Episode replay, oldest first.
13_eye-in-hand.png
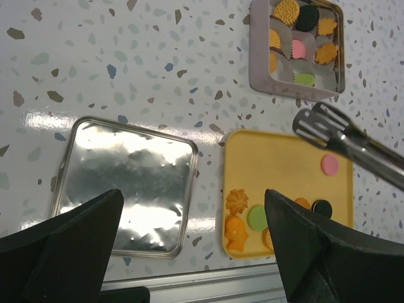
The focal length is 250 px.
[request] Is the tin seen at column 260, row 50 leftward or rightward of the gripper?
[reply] Right for the tin seen at column 260, row 50.
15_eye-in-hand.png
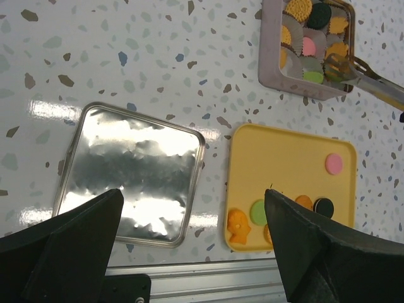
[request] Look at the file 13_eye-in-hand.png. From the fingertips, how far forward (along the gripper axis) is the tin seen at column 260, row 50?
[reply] Around 33.1 cm forward.
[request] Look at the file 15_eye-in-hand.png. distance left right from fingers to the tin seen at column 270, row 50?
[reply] Something like 12.1 cm to the right.
